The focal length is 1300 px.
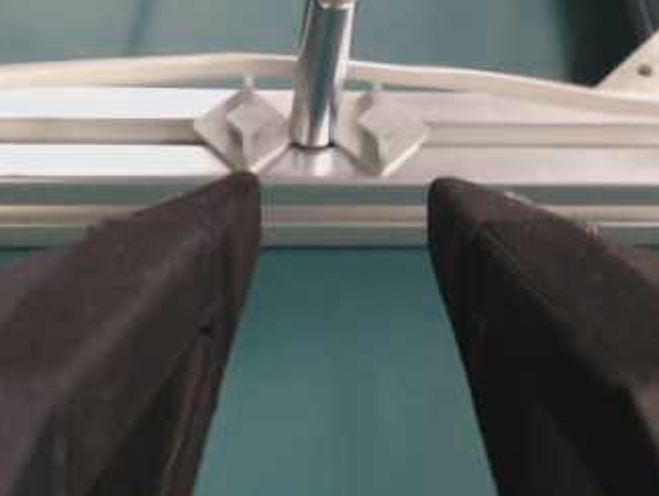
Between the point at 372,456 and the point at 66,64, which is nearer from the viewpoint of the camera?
the point at 372,456

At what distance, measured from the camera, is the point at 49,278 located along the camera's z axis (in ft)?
0.32

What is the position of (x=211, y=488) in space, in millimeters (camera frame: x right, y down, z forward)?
(-27, 56, 305)

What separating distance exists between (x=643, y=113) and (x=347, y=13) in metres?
0.10

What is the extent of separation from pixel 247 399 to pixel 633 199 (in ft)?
0.38

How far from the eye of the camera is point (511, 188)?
0.33 meters

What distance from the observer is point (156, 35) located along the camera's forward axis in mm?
377

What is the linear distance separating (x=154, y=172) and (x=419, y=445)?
0.305ft

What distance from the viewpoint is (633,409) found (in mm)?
73

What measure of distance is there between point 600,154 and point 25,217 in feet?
0.49

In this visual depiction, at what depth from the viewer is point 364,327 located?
332mm

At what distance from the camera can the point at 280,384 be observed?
12.64 inches

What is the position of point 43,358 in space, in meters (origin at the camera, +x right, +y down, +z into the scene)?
(-0.017, 0.007, 0.079)

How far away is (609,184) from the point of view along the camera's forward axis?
0.34 m

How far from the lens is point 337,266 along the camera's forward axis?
1.119 ft

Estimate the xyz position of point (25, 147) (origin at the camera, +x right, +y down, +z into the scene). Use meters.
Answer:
(-0.077, -0.025, 0.326)

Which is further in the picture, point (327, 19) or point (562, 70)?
point (562, 70)

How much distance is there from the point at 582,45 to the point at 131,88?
0.14 metres

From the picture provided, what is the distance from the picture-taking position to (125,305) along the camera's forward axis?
92 mm

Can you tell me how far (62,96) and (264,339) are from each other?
8.1 centimetres
